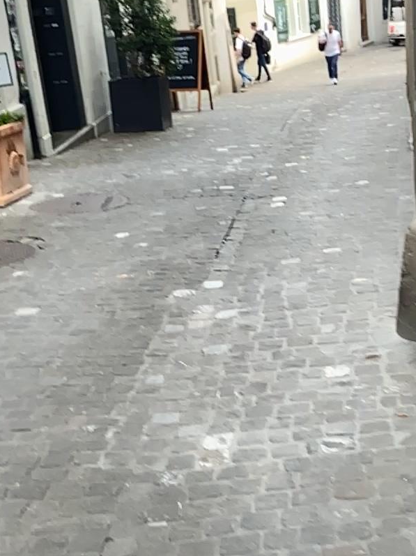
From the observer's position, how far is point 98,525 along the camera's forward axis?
10.4 ft

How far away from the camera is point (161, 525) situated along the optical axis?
313cm

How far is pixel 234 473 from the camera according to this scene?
3.39m

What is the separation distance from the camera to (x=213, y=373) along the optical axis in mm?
4214

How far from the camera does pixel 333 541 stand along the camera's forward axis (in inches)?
115

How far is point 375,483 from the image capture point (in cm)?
319
